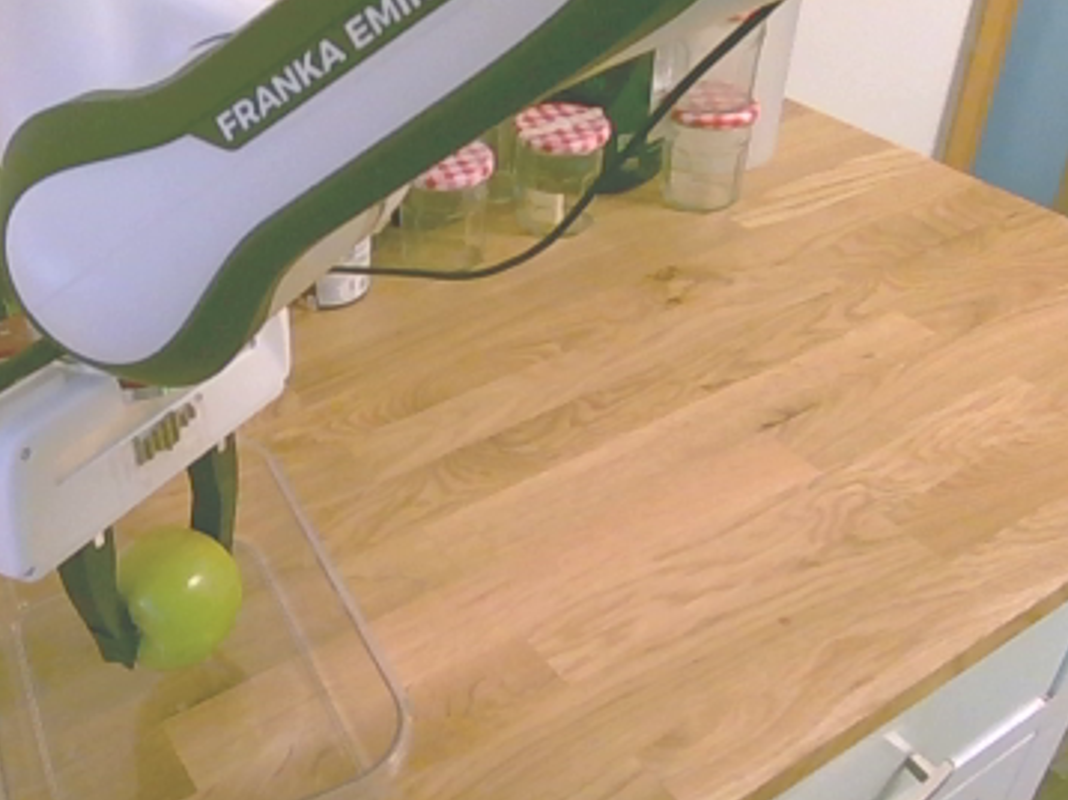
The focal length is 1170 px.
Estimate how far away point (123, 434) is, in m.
0.533
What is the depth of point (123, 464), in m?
0.535
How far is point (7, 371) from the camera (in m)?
0.482
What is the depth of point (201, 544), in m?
0.641
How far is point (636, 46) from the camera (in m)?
0.305
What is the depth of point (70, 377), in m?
0.509
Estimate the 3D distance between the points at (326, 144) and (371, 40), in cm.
3.2
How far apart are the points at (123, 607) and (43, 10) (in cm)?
28.6
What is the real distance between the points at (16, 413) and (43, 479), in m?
0.030
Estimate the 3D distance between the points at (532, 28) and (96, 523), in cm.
32.5
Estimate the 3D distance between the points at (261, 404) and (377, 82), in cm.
32.5
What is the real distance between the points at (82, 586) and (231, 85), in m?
0.318
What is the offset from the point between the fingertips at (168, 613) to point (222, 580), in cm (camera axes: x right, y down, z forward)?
2.7, -1.5, 1.7
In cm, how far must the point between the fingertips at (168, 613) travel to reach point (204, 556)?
3.7
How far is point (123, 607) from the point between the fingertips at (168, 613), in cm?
5.6
